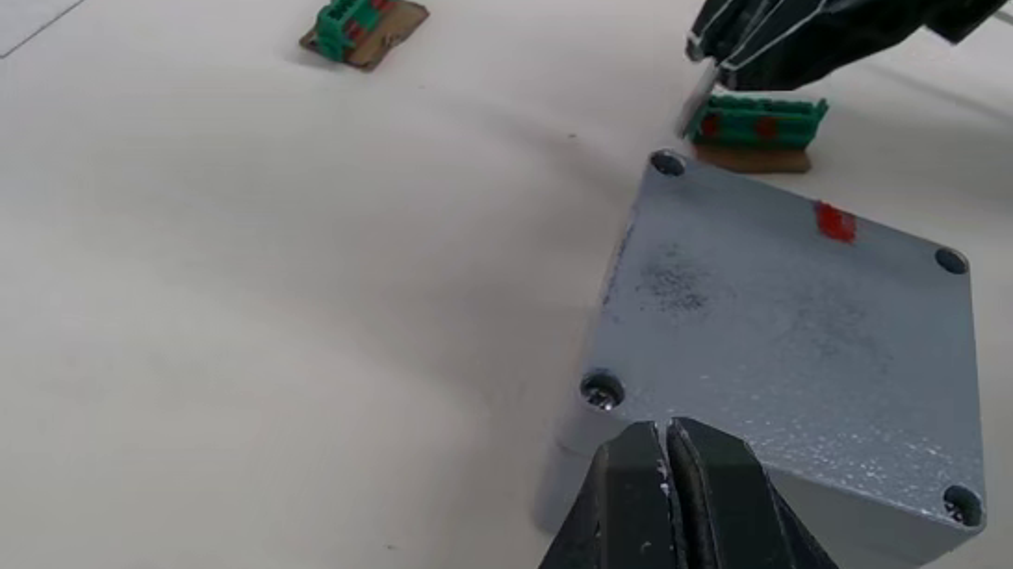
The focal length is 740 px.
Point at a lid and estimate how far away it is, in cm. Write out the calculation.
Pixel: (800, 341)
Opposite edges: (611, 274), (977, 394)
Size in the image = √((977 − 611)² + (394 − 274)²) = 385 px
Real size ≈ 7.5 cm
Depth = focal length × real size ÷ size in the image = 740 × 7.5 ÷ 385 = 14.4 cm
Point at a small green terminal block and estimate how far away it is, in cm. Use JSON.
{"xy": [756, 123], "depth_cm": 23.9}
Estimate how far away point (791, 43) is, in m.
0.14
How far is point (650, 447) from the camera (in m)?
0.09
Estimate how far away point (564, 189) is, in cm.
22.2
